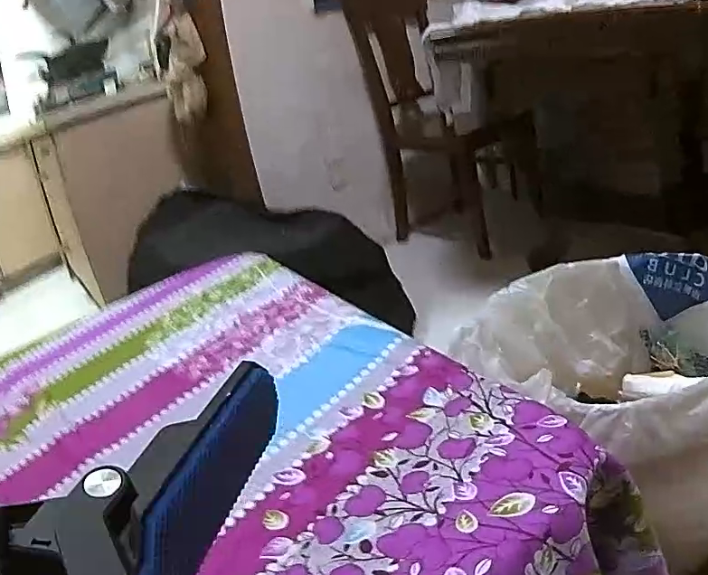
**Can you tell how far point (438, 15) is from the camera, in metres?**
2.04 m

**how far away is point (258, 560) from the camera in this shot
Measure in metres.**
0.28 m

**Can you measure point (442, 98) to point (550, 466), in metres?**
1.24 m

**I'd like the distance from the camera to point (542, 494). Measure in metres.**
0.27 m

